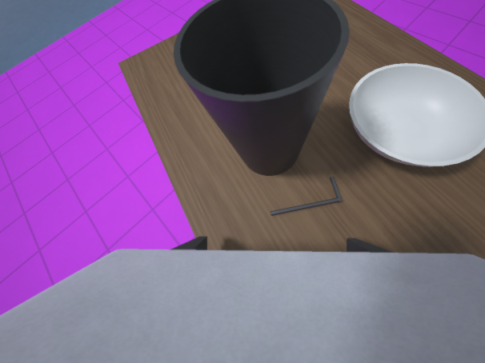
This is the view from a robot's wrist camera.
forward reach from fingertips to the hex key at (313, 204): 19 mm
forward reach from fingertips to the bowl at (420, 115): 41 mm
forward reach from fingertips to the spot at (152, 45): 127 mm
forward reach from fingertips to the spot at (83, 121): 85 mm
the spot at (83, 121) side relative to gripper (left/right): left
